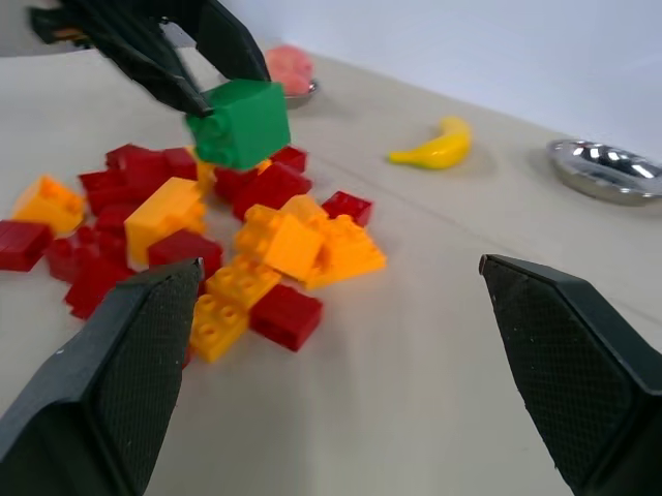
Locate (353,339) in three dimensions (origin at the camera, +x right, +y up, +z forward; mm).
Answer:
(16, -54, 236)

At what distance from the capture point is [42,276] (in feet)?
0.796

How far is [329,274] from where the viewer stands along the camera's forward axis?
0.873 feet

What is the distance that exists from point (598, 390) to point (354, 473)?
13.6 cm

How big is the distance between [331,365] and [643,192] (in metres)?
0.396

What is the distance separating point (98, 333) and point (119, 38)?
0.532ft

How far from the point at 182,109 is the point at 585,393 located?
0.619 ft

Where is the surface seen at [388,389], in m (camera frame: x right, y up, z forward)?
(0.032, -0.073, 0.210)

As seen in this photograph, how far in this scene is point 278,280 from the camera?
0.245 meters

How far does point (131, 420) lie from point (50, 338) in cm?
18.5

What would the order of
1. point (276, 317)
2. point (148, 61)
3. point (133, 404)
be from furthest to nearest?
point (276, 317) > point (148, 61) > point (133, 404)

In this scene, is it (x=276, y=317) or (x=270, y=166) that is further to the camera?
(x=270, y=166)

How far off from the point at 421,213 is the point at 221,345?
0.217 metres

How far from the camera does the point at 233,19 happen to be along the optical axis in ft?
0.698

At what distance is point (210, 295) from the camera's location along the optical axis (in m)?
0.232

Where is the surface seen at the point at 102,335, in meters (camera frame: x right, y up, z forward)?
(-0.035, -0.014, 0.064)

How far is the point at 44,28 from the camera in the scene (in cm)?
17.6

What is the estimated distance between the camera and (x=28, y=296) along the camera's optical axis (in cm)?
23.0

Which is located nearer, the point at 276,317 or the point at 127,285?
the point at 127,285

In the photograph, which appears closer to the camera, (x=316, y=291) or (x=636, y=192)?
(x=316, y=291)

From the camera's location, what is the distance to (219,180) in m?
0.330

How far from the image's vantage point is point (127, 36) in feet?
0.580

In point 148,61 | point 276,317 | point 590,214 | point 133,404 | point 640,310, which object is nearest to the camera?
point 133,404
